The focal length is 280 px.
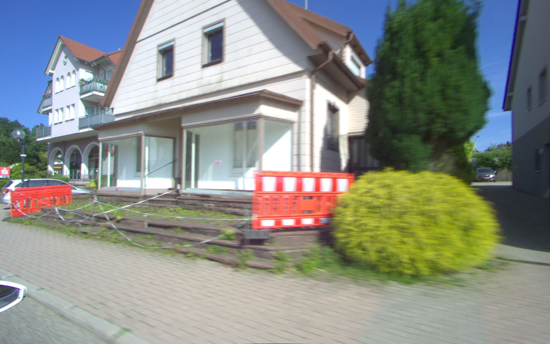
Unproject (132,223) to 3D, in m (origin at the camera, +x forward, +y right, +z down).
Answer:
(6.98, -3.55, 1.10)

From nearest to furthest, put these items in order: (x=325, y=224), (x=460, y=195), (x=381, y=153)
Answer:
(x=460, y=195) < (x=325, y=224) < (x=381, y=153)

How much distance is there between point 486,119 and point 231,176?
6.59 m

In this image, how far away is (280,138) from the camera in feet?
25.9

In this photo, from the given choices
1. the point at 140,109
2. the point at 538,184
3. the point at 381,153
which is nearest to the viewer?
the point at 381,153

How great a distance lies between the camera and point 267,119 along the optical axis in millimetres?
7117

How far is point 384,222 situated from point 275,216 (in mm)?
3312

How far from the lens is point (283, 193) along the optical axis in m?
5.40

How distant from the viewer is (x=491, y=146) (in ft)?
211

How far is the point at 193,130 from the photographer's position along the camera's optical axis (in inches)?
346

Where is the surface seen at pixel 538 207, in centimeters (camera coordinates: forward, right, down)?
(973, 910, 100)

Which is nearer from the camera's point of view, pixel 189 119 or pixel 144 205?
pixel 189 119

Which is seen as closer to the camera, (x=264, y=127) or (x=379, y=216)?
(x=379, y=216)

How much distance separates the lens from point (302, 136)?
24.6ft

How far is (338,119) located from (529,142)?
1157cm

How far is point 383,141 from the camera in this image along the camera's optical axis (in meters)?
6.10

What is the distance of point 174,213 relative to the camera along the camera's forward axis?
8.22m

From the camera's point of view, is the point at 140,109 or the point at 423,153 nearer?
the point at 423,153

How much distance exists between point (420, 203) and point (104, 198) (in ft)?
36.0

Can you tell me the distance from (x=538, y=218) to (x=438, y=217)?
7.07 m

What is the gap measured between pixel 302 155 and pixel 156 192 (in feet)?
18.3

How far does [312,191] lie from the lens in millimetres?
5311

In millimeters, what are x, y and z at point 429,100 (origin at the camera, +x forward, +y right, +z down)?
(5331, 2924, -1405)
